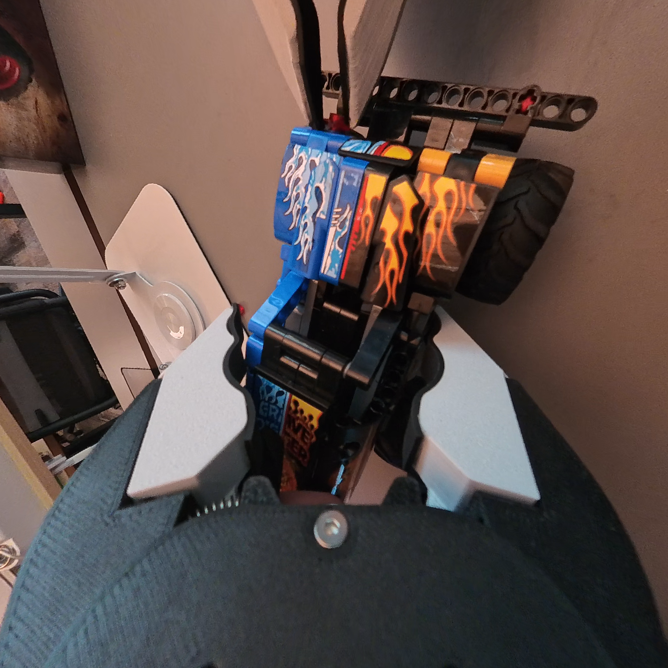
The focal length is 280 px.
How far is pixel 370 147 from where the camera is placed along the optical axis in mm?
86

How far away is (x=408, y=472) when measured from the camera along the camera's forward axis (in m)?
0.079

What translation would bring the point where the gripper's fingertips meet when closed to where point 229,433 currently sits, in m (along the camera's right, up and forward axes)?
(-0.026, -0.040, -0.082)

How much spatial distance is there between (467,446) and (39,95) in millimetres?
420

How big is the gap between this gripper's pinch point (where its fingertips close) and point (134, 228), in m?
0.256

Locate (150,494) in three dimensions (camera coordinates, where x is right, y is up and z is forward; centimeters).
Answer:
(-3.8, -3.3, 5.8)

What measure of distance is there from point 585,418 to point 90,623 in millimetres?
207

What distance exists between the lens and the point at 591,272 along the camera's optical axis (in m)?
0.131

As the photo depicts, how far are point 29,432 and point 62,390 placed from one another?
16.3 cm

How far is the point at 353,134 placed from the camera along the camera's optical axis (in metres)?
0.103

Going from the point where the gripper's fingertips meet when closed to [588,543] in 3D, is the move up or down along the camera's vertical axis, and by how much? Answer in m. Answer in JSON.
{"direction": "down", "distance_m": 0.053}

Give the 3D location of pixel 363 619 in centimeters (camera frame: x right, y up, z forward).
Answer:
(0.4, -4.0, 4.0)

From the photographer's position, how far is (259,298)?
24.0 centimetres

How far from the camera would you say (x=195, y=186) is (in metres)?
0.229

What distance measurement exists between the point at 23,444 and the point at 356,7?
25.5cm

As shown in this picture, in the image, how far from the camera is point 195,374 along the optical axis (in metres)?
0.089

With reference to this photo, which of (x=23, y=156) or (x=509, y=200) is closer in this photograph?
(x=509, y=200)

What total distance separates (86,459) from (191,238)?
0.748 ft

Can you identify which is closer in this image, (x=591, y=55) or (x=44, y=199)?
(x=591, y=55)

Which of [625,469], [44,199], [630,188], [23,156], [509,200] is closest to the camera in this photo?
[509,200]

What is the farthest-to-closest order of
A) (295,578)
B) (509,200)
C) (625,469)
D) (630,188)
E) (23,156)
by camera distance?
1. (23,156)
2. (625,469)
3. (630,188)
4. (509,200)
5. (295,578)

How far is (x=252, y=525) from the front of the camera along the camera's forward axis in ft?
0.162

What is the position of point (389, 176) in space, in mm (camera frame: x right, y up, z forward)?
(16, 46, 81)

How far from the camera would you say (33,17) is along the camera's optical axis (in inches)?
9.30

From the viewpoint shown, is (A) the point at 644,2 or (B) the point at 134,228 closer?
(A) the point at 644,2

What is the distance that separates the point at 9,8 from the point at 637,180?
0.445m

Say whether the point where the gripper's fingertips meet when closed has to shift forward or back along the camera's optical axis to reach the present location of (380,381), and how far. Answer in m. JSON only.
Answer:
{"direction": "back", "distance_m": 0.047}
